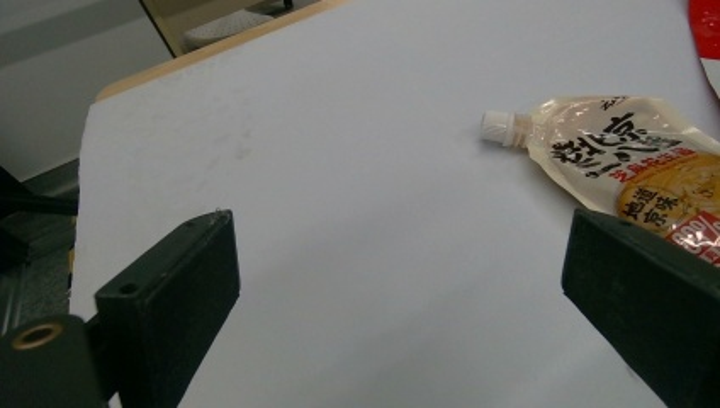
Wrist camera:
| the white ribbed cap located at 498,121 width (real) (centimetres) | 1.7 |
